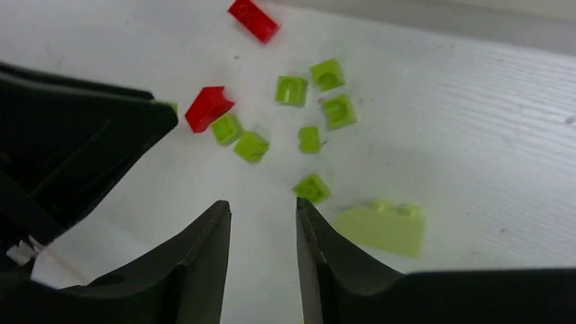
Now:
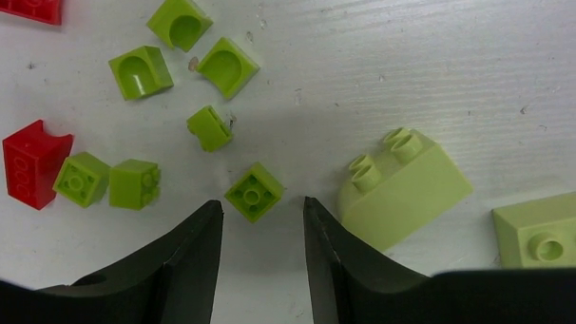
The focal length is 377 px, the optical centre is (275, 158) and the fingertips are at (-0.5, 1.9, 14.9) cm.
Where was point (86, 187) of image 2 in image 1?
[226, 134]
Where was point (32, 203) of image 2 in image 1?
[193, 127]
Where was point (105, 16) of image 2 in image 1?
[290, 52]
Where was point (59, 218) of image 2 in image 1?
[202, 143]
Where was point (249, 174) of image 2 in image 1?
[310, 178]
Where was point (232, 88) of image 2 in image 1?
[334, 124]
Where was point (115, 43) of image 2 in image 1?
[287, 68]
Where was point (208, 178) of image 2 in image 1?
[292, 167]
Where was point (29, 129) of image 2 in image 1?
[216, 88]
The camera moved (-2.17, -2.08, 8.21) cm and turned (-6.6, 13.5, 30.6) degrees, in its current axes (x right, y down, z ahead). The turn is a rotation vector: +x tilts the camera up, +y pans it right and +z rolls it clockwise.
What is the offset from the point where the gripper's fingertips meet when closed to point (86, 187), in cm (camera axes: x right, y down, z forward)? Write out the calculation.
In image 1: (226, 134)
Lens distortion: small
Corrected for the turn = (226, 134) rotated by (6.6, -13.5, -30.6) degrees = (116, 144)
Parallax in y = 144 - 187 = -43 px
Pixels from centre = 144 - 158 = -14 px
Depth = (focal length * move down - pixels from centre * move ahead) / parallax = (377 * (-2.08) - (-14) * 8.21) / (-43) = (-784.16 - (-114.94)) / (-43) = -669.22 / (-43) = 15.6 cm
Right of the camera = (x - centre x) * depth / focal length = (86 - 275) * 15.6 / 377 = -7.8 cm
Down from the camera = (y - centre y) * depth / focal length = (187 - 158) * 15.6 / 377 = 1.2 cm
From the fingertips = (right, down, depth) - fingertips = (-7.8, 1.2, 15.6) - (-0.5, 1.9, 14.9) = (-7.3, -0.7, 0.7) cm
Between the fingers? no
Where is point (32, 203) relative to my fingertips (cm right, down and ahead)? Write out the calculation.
In image 1: (193, 127)
Lens distortion: small
Corrected for the turn = (193, 127) rotated by (6.6, -13.5, -30.6) degrees = (79, 156)
Parallax in x = 79 - 32 = 47 px
Pixels from centre = 79 - 275 = -196 px
Depth = (focal length * move right - pixels from centre * move ahead) / parallax = (377 * (-2.17) - (-196) * 8.21) / 47 = (-818.09 - (-1609.16)) / 47 = 791.07 / 47 = 16.8 cm
Right of the camera = (x - centre x) * depth / focal length = (32 - 275) * 16.8 / 377 = -10.8 cm
Down from the camera = (y - centre y) * depth / focal length = (203 - 158) * 16.8 / 377 = 2.0 cm
From the fingertips = (right, down, depth) - fingertips = (-10.8, 2.0, 16.8) - (-0.5, 1.9, 14.9) = (-10.3, 0.1, 1.9) cm
Between the fingers? no
